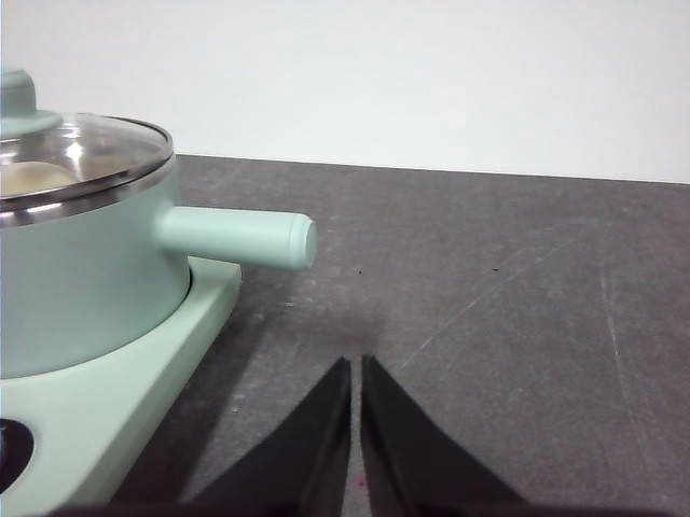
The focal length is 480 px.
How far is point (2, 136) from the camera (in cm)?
23.9
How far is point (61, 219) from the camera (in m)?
0.218
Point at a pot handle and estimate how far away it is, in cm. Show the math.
Location: (274, 239)
Edge pixels: (158, 226), (316, 244)
Size in pixels = √((316 - 158)² + (244 - 226)²) = 159 px
Physical size ≈ 8.5 cm
Distance = focal length × physical size / size in pixels = 480 × 8.5 / 159 = 25.7 cm
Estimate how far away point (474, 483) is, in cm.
7.0
